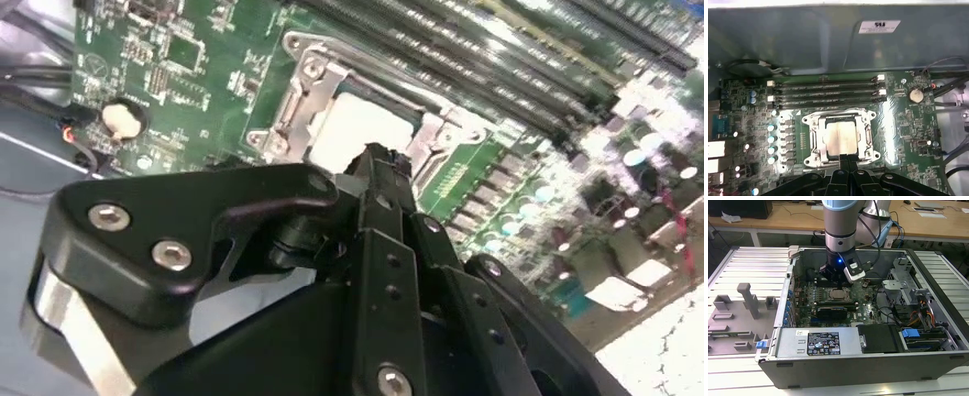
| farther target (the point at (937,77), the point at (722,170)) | the point at (937,77) |
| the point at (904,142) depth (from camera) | 0.227 m |
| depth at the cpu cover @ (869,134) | 0.219 m |
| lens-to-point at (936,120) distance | 0.235 m |
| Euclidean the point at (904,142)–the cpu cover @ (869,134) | 0.053 m |
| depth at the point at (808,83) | 0.228 m |
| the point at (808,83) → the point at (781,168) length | 0.118 m |
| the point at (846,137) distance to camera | 0.214 m |
